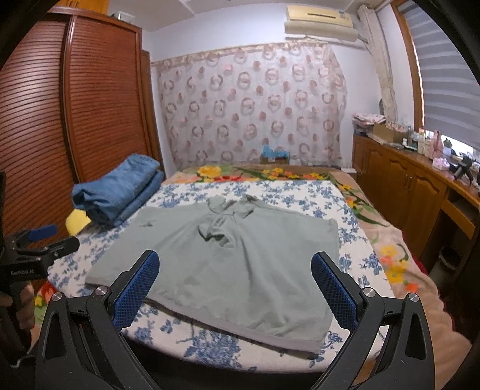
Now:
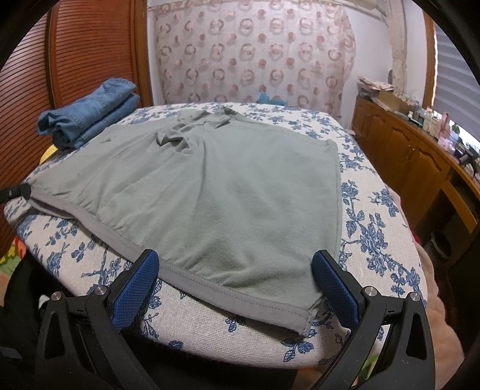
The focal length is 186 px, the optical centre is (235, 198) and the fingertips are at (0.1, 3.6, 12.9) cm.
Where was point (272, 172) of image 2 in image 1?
[293, 259]
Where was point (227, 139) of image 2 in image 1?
[256, 231]
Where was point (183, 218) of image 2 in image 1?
[243, 300]
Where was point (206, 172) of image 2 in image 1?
[251, 269]
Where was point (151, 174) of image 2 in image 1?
[208, 268]
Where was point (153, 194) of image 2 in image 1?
[216, 284]
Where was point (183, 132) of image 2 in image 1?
[220, 226]
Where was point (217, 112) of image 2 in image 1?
[241, 199]
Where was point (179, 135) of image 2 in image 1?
[220, 231]
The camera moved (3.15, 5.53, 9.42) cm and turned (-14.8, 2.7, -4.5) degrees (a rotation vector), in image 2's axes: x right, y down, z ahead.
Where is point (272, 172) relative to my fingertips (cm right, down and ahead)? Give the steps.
Match in image 1: (293, 259)
Lens distortion: too large to triangulate
Estimated depth ~ 18.8 cm
Right of the camera ~ 3.9 cm
Down from the camera ~ -2.7 cm
Offset = (right, down, depth) - fingertips = (3.9, -2.7, 18.8) - (0.1, 3.6, 12.9) = (3.8, -6.3, 5.9) cm
Between the fingers? no
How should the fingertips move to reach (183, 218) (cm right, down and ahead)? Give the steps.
Match in image 1: (243, 300)
Lens distortion: large, but it mostly cancels out here
Corrected for the turn = (243, 300) rotated by (14.8, -2.7, 4.5) degrees = (228, 244)
Parallax in x = 228 - 183 = 45 px
Pixels from centre = 228 - 235 = -7 px
Depth = (focal length * move right - pixels from centre * move ahead) / parallax = (186 * 3.15 - (-7) * 9.42) / 45 = (585.9 - (-65.94)) / 45 = 651.84 / 45 = 14.5 cm
Right of the camera ~ -4.2 cm
Down from the camera ~ 1.6 cm
Offset = (right, down, depth) - fingertips = (-4.2, 1.6, 14.5) - (0.1, 3.6, 12.9) = (-4.3, -2.0, 1.6) cm
Between the fingers? no
